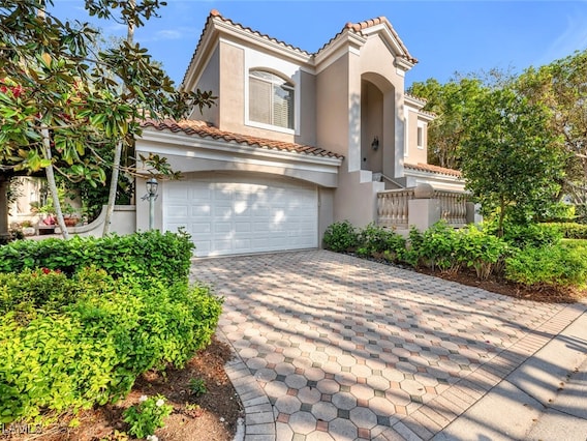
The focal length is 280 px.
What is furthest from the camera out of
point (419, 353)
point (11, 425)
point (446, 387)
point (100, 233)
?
point (100, 233)

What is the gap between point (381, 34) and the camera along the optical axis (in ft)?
35.4

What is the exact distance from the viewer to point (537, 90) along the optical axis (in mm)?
15344

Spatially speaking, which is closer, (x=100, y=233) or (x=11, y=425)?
(x=11, y=425)

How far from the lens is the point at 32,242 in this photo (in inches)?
149

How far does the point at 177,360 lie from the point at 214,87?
382 inches

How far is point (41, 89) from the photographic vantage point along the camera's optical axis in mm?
2209

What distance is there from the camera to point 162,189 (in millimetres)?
7853

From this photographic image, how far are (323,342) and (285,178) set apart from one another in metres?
7.15

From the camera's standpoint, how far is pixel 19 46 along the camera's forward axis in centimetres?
220

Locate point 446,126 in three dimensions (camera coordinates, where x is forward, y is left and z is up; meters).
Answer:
(18.53, -10.45, 6.35)

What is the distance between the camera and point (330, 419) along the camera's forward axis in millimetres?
2236

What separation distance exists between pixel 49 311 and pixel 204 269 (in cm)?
481

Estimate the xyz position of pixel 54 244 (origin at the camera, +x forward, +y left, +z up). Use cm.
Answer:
(380, 318, -32)

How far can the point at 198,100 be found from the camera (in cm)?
384

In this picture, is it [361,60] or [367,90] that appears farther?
[367,90]

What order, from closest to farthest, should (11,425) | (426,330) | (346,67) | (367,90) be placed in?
(11,425) < (426,330) < (346,67) < (367,90)

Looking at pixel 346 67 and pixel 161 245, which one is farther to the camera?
pixel 346 67

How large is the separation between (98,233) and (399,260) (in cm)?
784

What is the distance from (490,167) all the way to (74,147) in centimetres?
813

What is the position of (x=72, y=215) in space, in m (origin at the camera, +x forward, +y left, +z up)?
(7.36, 5.67, 0.12)

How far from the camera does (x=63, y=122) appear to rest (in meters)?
2.51

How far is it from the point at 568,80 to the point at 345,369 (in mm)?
20712
